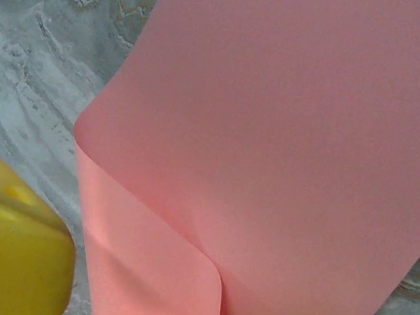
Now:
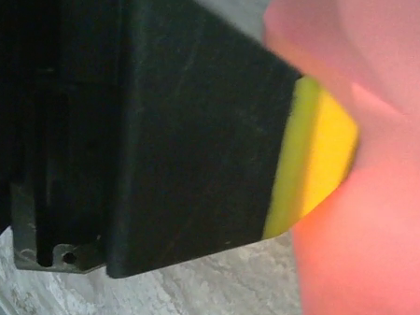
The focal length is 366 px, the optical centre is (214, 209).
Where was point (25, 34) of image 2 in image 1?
out of view
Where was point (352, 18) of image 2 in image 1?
[168, 151]
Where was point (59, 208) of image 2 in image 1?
out of view
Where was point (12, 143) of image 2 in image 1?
out of view
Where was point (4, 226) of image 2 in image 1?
moved
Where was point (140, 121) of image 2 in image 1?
out of view
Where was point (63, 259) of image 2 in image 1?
moved
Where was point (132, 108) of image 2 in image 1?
out of view
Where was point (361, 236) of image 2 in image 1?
out of view
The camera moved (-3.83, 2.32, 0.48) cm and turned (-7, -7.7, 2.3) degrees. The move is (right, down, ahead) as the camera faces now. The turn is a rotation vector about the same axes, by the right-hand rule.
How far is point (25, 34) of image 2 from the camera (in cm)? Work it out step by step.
Same point in image 1: out of view, so can't triangulate
Depth by eye: about 5.8 cm
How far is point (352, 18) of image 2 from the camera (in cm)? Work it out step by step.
Same point in image 1: (168, 151)
Lens distortion: small
Corrected for the turn = (168, 151) rotated by (7, 7.7, -2.3) degrees = (214, 106)
Disparity in x = 214 - 352 = -138 px
Pixels from centre = 214 - 214 = 0 px
Depth = (focal length * move right - pixels from centre * move ahead) / disparity = (366 * (-3.83) - 0 * 0.48) / (-138) = (-1401.78 - 0) / (-138) = -1401.78 / (-138) = 10.2 cm
